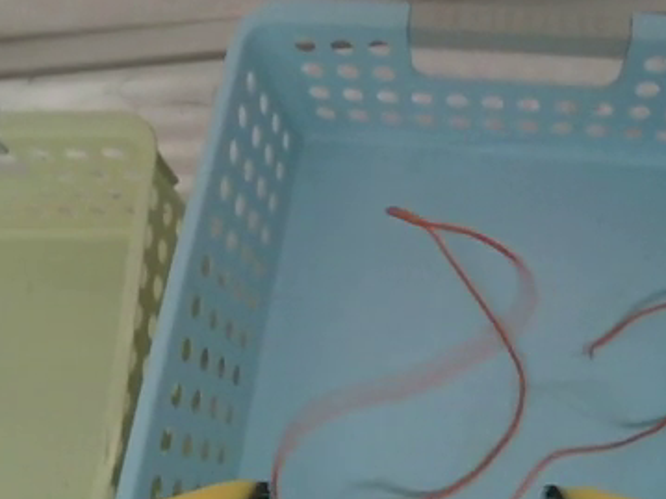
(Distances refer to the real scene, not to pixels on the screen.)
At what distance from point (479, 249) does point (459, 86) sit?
7.1cm

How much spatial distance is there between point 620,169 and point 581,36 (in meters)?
0.08

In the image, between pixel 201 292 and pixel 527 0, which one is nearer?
pixel 201 292

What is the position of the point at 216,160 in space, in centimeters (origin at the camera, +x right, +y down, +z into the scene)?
(-4.0, -3.1, 26.0)

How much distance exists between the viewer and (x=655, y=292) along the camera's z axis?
292 mm

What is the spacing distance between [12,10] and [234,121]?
7.78 inches

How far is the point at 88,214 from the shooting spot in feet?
1.08

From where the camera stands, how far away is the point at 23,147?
28.6 centimetres

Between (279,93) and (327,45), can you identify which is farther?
(279,93)

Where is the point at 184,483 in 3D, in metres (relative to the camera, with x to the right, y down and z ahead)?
(-0.050, 0.079, 0.255)

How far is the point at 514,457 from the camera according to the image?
0.28 m

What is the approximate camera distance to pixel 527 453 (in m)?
0.28

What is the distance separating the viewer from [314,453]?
29.8 centimetres

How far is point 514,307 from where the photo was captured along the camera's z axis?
0.30 meters

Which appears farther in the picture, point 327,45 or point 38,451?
point 38,451

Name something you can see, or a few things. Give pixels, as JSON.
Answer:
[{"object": "thin red cable", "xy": [522, 392]}]

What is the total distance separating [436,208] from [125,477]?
0.557 ft

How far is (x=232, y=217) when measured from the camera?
27.8cm
